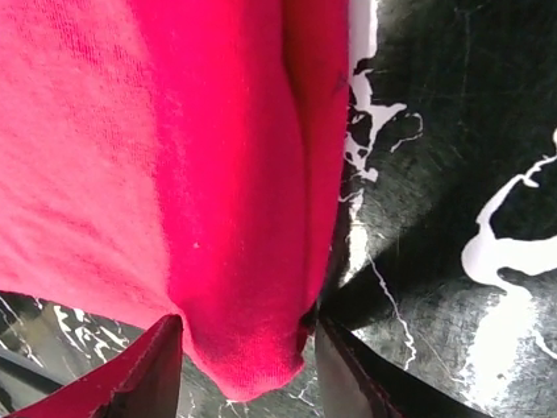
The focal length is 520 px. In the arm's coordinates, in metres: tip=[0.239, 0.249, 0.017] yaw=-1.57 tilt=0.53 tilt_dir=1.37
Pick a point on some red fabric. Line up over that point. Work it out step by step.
Red fabric: at (115, 111)
Where the gripper would land: (248, 328)
Offset right in the picture: about -0.030 m
Offset up in the picture: about 0.063 m
Picture right, in the arm's axes = (cos(yaw), sin(yaw)) = (cos(-1.57), sin(-1.57)) = (0.001, -1.000)
Picture up, in the arm's axes = (-sin(yaw), cos(yaw)) = (1.000, 0.001)
Move = offset right * picture right + offset up * picture up = -0.030 * (0.001, -1.000) + 0.063 * (1.000, 0.001) = (0.063, 0.030) m
Target = tip + move = (0.239, 0.249) + (0.063, 0.030) = (0.302, 0.279) m
Distance to move = sqrt(0.063^2 + 0.030^2) = 0.070 m
Already lined up (within 0.02 m)? 0.070 >= 0.02, so no
